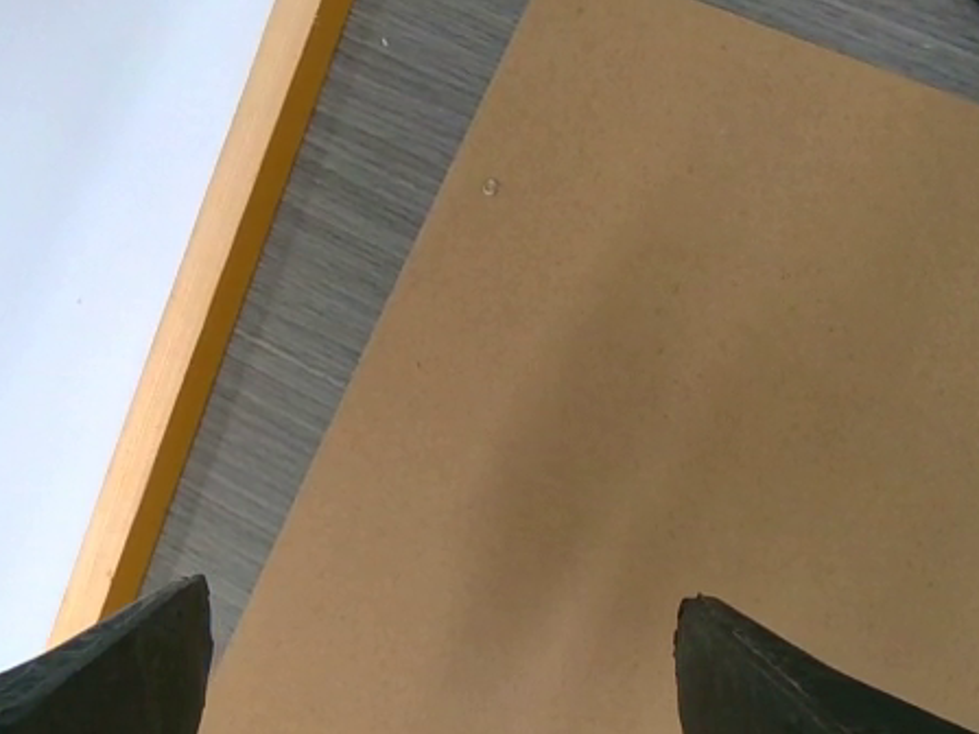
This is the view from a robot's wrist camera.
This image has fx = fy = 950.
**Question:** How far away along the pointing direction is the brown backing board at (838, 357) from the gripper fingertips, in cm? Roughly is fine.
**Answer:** 12cm in the pointing direction.

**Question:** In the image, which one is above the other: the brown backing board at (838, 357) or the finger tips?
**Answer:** The brown backing board at (838, 357) appears above the finger tips in the image.

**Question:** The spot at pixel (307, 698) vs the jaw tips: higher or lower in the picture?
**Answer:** In the picture, the spot at pixel (307, 698) appears lower than the jaw tips.

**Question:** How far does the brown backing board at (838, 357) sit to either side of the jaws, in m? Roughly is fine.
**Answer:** 0.11m to the right or so.

